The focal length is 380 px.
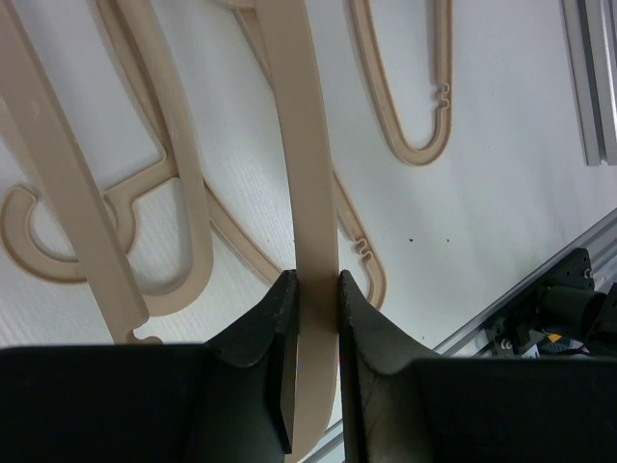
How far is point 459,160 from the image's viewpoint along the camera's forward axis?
395 millimetres

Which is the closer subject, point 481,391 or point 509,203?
point 481,391

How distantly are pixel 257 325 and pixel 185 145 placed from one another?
208 mm

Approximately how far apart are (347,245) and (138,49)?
0.222 m

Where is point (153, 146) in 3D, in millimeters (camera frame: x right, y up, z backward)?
(-113, 61, -265)

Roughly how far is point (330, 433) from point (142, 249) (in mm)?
246

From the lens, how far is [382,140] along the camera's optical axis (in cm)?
35.0

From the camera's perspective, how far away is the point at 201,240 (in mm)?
277

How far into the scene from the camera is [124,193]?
260 millimetres

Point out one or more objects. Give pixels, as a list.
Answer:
- beige hanger [307,164]

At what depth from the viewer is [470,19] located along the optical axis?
1.250ft

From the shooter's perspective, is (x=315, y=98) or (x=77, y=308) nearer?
(x=315, y=98)

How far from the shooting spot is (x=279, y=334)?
8.6 cm

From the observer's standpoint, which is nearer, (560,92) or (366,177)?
(366,177)

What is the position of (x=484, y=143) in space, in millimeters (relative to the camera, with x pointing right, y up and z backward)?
(187, 97, -409)

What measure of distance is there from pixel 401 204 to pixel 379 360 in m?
0.313

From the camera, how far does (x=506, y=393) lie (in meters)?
0.031

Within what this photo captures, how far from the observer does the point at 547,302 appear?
1.491 feet
